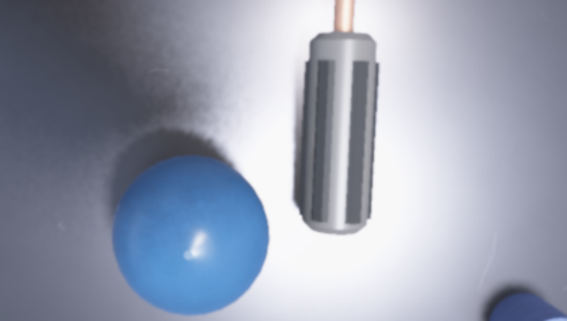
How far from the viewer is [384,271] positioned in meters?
0.262

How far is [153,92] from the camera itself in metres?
0.243

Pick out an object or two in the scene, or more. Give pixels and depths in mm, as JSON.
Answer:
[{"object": "ball", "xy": [191, 235], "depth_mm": 197}, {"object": "screwdriver", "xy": [339, 109], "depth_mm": 227}]

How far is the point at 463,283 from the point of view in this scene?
0.266 m

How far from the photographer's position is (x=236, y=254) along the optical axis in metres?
0.204

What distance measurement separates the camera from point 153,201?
20.2 cm
